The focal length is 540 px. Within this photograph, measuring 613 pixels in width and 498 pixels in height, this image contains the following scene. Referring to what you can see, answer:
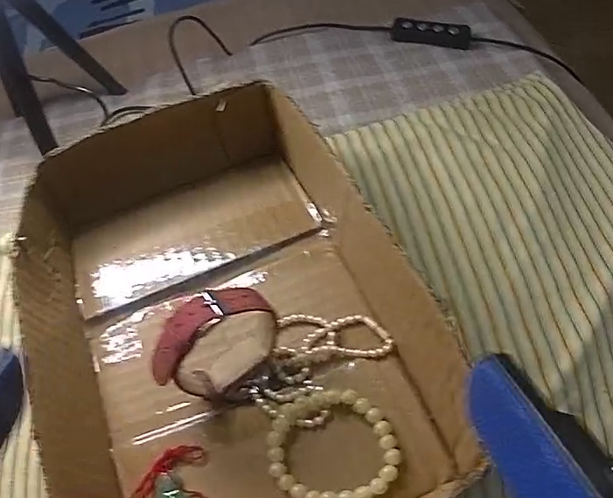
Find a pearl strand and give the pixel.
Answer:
(327, 342)

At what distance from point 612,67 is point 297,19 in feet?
2.560

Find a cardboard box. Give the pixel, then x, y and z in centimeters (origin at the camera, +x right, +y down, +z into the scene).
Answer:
(56, 356), at (-12.6, 5.8, 25.2)

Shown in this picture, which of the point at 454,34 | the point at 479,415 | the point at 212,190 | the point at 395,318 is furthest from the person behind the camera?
the point at 454,34

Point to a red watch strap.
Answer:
(213, 329)

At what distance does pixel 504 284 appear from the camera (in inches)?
11.38

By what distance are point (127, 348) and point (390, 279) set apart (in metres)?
0.150

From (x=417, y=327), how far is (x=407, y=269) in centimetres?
2.8

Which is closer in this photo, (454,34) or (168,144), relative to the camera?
(168,144)

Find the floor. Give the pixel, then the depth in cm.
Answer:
[588,1], 106.0 cm

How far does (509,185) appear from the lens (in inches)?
12.79

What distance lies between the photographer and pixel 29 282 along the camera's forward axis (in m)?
0.262

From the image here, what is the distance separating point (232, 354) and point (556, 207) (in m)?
0.212

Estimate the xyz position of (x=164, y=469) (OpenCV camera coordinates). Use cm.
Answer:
(-6.6, 11.0, 24.2)

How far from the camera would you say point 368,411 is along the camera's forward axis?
24.8 centimetres

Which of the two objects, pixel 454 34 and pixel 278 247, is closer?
pixel 278 247

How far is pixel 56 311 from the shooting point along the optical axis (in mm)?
275

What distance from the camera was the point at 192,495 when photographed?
0.235m

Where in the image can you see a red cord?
[177, 459]

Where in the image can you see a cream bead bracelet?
[336,452]

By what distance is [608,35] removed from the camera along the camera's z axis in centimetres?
97.9

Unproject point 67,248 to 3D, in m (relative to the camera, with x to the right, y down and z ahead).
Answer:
(-0.153, 0.002, 0.324)

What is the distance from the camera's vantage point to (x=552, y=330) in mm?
269
